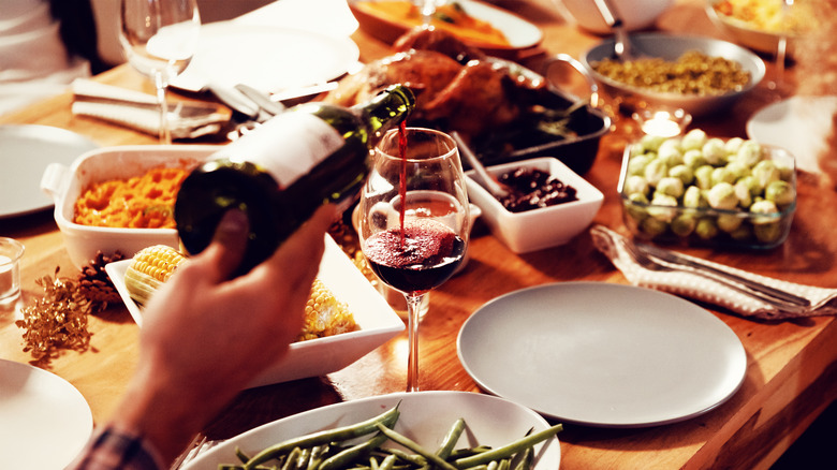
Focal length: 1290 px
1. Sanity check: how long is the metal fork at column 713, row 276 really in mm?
203 millimetres.
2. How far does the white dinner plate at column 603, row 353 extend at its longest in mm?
283 millimetres.
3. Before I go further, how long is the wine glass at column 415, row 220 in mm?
231 millimetres.
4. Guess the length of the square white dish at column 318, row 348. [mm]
256 millimetres.
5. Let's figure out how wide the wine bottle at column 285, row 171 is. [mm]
74 millimetres.
